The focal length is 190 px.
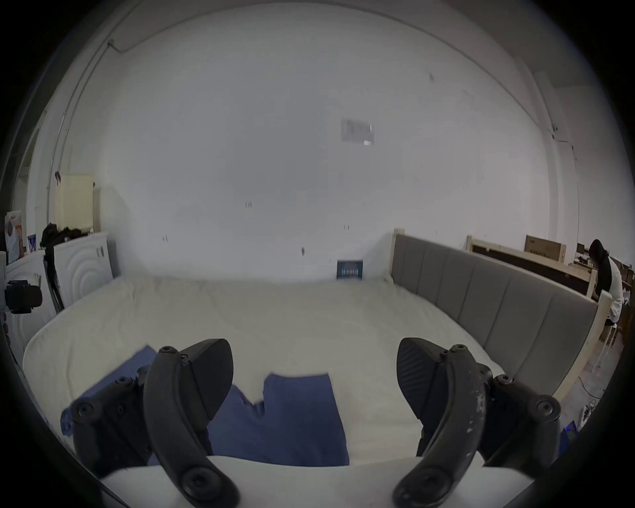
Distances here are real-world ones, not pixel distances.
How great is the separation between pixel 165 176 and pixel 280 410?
1435 millimetres

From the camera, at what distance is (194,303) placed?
2.463 feet

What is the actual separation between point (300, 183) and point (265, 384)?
1.031 meters

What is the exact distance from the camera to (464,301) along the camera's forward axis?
0.542 m

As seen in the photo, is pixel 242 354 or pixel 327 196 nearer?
pixel 242 354

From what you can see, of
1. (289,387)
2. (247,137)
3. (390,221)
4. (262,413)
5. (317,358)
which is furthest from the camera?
(390,221)

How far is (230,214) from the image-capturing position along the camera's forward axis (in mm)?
1062

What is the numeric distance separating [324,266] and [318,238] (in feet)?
0.599

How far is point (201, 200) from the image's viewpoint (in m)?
1.015

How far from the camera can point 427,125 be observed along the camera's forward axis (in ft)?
3.538

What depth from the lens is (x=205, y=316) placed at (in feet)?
2.174

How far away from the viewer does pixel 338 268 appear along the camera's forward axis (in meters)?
1.228

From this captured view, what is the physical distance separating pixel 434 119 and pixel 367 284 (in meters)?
1.436

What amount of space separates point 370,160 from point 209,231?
113.8 cm

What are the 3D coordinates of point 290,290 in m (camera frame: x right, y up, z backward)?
(-0.150, -0.196, -1.004)

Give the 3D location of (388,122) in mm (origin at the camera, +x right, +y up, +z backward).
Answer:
(495, 927, -1052)

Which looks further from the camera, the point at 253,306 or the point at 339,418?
the point at 253,306

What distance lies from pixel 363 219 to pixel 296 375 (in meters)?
0.995

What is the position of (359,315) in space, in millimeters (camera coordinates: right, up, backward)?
(172, -253, -748)

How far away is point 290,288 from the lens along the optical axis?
1026 millimetres

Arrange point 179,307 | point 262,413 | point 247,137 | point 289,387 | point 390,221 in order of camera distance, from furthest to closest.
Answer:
point 390,221 > point 247,137 > point 179,307 > point 289,387 > point 262,413

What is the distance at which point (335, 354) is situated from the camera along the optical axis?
52.0 cm
